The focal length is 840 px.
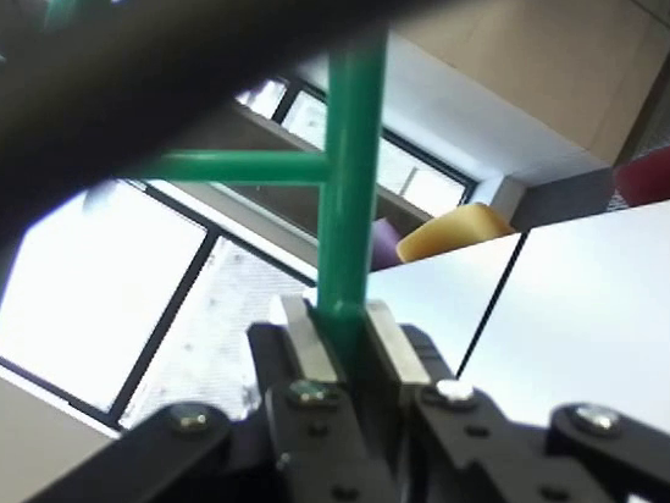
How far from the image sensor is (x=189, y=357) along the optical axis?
3.685 meters

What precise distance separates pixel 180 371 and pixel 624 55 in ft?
7.211

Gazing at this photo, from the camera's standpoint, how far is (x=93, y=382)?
3.512 metres

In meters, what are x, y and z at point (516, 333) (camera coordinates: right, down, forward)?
(0.338, 0.159, 1.710)

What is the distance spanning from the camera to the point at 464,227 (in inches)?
88.13

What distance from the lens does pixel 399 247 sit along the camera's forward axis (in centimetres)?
253.4

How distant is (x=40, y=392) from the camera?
3.312 metres

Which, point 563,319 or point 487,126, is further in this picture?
point 487,126

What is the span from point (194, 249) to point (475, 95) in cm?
133.7

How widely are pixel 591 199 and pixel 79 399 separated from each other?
7.287 feet

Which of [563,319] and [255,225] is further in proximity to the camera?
[255,225]

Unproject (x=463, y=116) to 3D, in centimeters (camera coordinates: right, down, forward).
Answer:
(50.6, -55.6, 361.8)

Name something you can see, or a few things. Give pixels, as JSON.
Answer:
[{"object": "green hanger", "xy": [350, 231]}]

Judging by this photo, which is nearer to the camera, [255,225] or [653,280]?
[653,280]

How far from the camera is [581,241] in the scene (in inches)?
66.63

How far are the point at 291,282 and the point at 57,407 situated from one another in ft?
3.974

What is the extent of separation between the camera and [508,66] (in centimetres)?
335.6

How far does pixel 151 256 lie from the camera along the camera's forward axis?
3.653 metres
